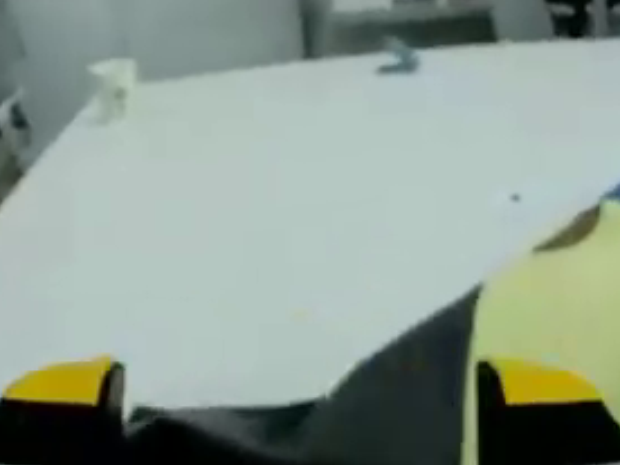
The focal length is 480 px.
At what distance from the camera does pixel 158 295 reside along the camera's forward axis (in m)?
0.14

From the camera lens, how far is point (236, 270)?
0.492ft

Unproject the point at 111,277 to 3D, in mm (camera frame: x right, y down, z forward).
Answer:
(-64, 16, 147)

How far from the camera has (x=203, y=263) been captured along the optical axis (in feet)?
0.50

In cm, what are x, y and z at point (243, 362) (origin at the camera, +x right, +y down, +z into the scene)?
(-1.8, 3.7, 13.2)

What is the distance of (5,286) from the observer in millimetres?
140

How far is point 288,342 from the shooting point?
0.444 feet

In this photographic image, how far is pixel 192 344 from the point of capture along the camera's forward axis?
135 millimetres

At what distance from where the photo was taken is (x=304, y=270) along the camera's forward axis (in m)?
0.15

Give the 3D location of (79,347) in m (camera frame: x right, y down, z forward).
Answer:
(-0.069, 0.037, 0.132)

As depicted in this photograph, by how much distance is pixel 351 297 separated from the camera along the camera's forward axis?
0.474 feet

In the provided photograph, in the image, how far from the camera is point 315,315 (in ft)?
0.46
